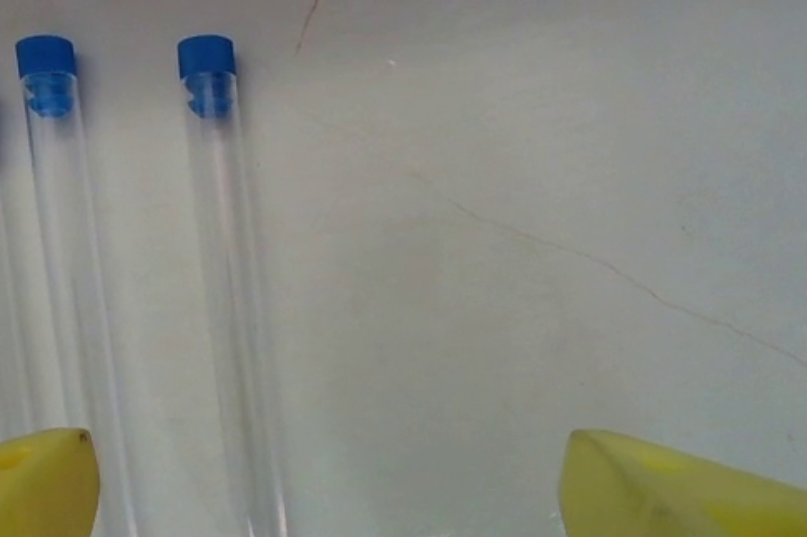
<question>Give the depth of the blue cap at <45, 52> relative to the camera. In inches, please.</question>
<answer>7.1 inches</answer>
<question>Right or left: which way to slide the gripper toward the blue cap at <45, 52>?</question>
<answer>Left</answer>
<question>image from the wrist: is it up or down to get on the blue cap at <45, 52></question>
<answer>Up</answer>
